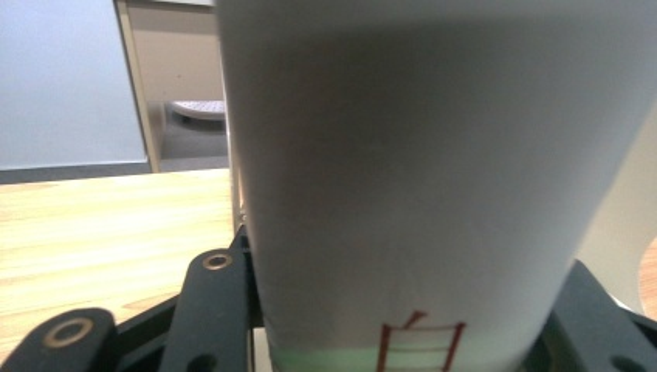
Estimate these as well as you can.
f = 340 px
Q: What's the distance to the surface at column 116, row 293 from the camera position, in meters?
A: 0.239m.
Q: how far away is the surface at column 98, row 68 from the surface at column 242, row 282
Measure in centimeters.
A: 139.2cm.
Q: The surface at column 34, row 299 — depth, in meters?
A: 0.227m.
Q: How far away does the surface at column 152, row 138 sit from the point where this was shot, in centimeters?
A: 135.9cm.
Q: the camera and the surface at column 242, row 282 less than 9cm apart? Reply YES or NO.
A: YES.
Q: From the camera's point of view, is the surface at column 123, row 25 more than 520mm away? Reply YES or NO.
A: YES.
